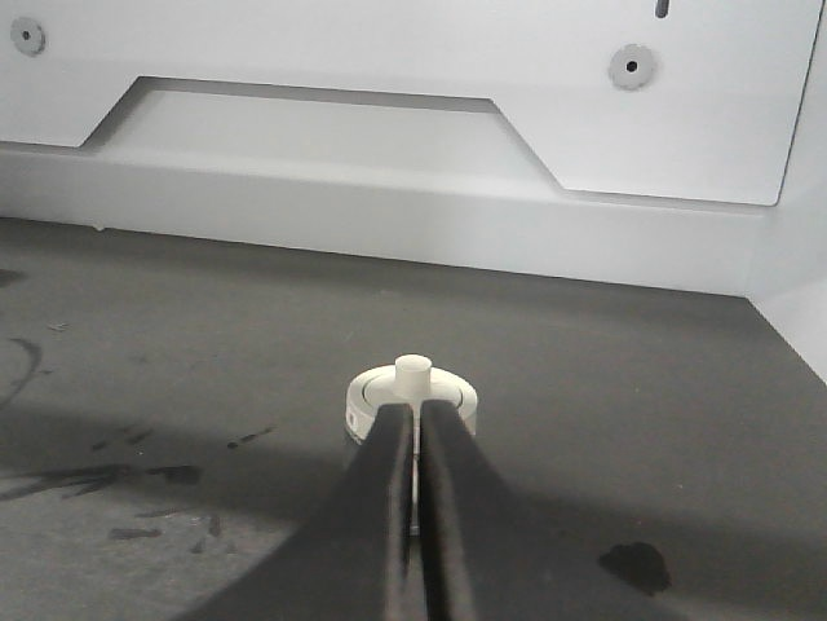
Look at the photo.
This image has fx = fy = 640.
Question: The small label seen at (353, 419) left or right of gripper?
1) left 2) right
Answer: 1

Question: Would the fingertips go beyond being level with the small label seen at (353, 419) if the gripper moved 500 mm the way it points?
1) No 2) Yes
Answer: 2

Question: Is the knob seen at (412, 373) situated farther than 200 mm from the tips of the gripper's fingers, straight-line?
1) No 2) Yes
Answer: 2

